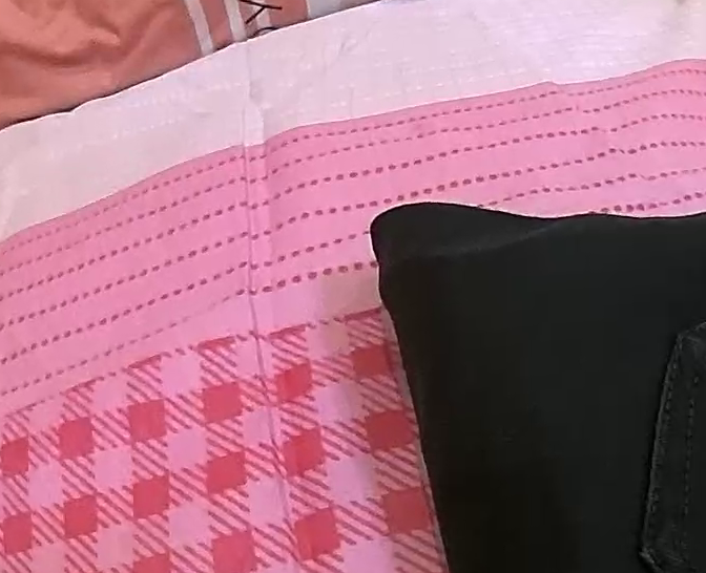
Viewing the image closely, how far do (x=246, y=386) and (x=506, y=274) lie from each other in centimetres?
8.8

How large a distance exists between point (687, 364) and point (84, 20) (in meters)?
0.419

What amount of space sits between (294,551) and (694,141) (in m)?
0.245

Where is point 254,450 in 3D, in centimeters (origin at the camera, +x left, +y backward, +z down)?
(2.9, -18.2, 4.6)

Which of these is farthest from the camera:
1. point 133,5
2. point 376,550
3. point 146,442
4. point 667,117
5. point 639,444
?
point 133,5

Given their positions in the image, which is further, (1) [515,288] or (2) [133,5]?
(2) [133,5]

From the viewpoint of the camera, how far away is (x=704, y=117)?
11.04 inches

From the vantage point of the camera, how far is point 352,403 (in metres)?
0.187

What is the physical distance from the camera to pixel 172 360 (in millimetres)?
214

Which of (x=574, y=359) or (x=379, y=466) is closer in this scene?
(x=574, y=359)

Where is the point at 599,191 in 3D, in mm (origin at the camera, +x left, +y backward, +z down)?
(-95, -245, -41)

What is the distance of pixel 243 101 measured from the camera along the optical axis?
1.152ft

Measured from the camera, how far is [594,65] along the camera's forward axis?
1.078 ft

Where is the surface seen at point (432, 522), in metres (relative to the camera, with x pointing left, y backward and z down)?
(-0.020, -0.156, 0.060)

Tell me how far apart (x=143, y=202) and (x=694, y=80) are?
0.941ft

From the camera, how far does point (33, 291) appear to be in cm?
27.0

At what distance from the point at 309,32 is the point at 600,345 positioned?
32.8 cm

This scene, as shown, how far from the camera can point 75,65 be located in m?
0.397

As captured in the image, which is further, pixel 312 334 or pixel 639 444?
pixel 312 334

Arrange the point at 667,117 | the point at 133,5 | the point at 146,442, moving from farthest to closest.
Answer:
the point at 133,5
the point at 667,117
the point at 146,442

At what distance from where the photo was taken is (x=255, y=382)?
200 mm

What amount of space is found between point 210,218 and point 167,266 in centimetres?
3.0

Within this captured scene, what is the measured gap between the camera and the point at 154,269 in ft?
0.850
